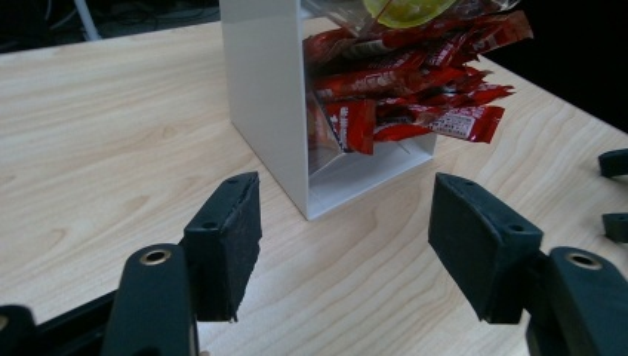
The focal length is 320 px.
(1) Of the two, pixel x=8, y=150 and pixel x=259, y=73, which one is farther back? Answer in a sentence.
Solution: I think pixel x=8, y=150.
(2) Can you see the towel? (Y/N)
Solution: N
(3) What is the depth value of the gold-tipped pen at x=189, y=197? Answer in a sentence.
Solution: There isn't a gold-tipped pen in this view.
